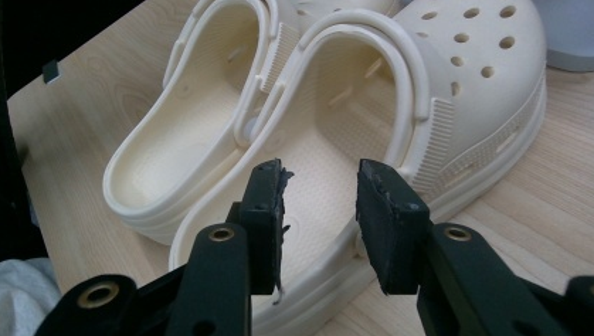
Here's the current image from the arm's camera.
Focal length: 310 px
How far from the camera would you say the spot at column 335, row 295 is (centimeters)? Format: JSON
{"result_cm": 14.8}
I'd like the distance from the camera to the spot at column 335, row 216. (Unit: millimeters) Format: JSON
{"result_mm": 189}
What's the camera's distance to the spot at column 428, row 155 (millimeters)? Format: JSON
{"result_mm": 121}
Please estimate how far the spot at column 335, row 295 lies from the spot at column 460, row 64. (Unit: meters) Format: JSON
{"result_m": 0.129}
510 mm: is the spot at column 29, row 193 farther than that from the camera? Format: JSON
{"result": false}
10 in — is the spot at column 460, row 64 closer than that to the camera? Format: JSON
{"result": true}
